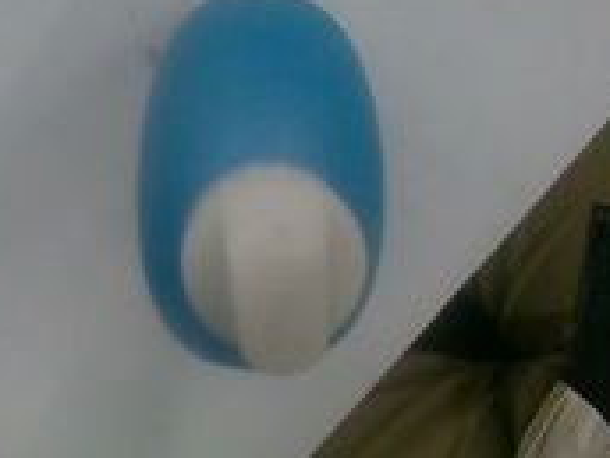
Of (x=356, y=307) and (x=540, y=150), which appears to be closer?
(x=356, y=307)

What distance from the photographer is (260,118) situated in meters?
0.152

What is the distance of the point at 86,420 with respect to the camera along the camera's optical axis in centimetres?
34.1

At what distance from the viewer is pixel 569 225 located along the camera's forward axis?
19.48 inches

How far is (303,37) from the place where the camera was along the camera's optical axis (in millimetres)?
173

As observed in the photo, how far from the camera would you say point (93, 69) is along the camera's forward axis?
30.3cm

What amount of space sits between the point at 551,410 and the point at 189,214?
15.59 inches

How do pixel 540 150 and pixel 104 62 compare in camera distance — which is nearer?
pixel 104 62

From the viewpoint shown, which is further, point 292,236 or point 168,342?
point 168,342

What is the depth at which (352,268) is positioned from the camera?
0.461 feet

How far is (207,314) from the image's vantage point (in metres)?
0.138

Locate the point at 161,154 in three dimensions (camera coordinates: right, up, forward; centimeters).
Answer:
(-3.0, 1.6, 15.9)

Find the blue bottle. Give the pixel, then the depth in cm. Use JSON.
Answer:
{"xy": [264, 179], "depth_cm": 14.1}

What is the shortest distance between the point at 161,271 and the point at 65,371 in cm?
20.4

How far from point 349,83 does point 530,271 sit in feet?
1.199

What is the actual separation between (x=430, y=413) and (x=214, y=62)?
40.8cm

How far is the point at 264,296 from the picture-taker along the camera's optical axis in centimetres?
13.2

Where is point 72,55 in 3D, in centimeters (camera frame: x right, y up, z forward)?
(-9.5, 7.1, 30.0)
